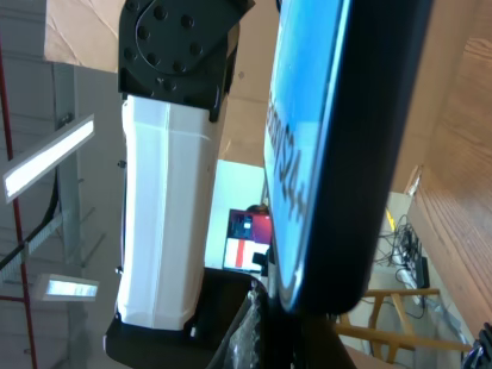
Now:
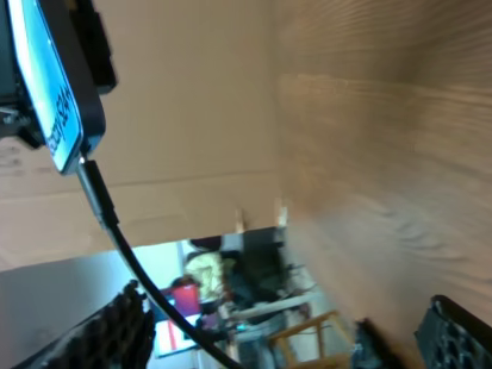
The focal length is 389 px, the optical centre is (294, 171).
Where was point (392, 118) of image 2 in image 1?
out of view
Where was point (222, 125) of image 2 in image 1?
hidden
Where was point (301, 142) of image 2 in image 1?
[476, 117]
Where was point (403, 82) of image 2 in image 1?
out of view
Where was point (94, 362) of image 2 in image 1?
on the gripper
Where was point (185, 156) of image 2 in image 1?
hidden
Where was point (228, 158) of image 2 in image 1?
hidden
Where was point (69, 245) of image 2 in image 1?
hidden
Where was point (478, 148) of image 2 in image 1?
out of view
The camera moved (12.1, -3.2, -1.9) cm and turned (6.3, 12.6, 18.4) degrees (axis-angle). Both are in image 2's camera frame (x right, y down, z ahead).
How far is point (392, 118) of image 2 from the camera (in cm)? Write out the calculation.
In image 1: out of view, so can't triangulate
Estimated depth ≈ 46.5 cm
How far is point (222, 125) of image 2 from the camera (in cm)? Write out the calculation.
In image 1: hidden, so can't triangulate
Estimated depth ≈ 87.3 cm
